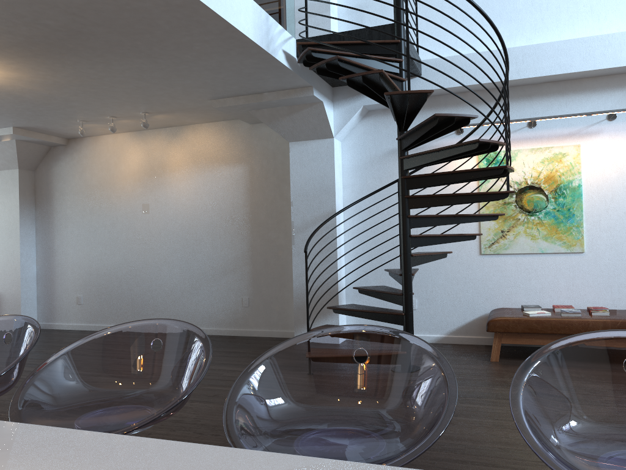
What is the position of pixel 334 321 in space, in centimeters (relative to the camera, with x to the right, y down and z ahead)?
(26, 107, 670)

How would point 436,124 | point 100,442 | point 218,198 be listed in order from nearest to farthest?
point 100,442, point 436,124, point 218,198

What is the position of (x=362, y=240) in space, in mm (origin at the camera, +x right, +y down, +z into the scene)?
(633, 74, 6885)

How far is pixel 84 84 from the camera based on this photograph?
18.8ft

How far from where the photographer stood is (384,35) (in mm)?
5279

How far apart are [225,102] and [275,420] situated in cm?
558

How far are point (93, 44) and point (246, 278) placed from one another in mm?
3716

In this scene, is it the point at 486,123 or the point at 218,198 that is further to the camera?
the point at 218,198

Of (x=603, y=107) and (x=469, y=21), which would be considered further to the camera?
(x=469, y=21)

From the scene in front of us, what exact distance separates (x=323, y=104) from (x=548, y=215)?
9.41 ft

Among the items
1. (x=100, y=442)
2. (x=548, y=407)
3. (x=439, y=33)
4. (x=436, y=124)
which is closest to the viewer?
(x=100, y=442)

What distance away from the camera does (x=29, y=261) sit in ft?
28.3

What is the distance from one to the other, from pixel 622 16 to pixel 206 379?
5.80m

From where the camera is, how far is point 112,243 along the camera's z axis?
8241 mm

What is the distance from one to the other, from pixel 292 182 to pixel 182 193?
1860 mm

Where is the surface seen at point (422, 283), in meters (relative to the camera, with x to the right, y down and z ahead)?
(1.34, 0.59, 6.62)

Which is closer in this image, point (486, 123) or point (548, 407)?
point (548, 407)

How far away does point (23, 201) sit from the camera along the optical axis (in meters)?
8.57

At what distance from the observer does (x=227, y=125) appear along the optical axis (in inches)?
298

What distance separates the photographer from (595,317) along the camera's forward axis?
528 cm

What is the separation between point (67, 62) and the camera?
5.06m

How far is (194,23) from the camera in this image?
14.0 feet

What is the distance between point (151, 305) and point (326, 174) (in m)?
3.35
